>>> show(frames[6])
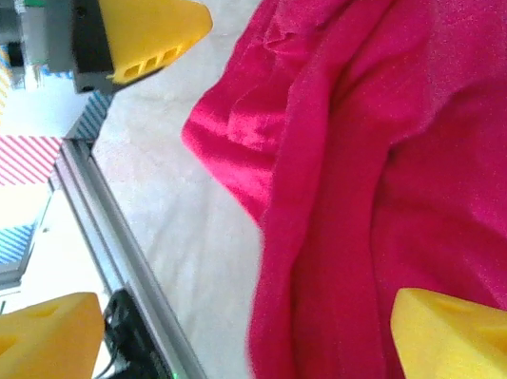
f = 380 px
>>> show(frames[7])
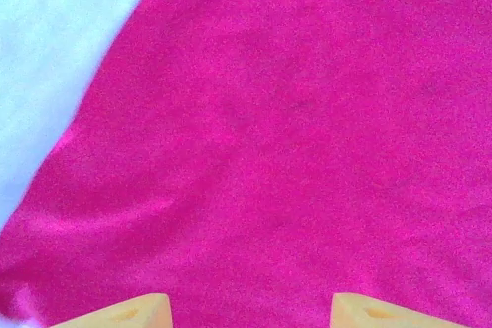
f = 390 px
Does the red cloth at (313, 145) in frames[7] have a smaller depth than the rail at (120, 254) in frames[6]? Yes.
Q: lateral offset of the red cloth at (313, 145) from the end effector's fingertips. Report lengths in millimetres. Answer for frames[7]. 47 to the right
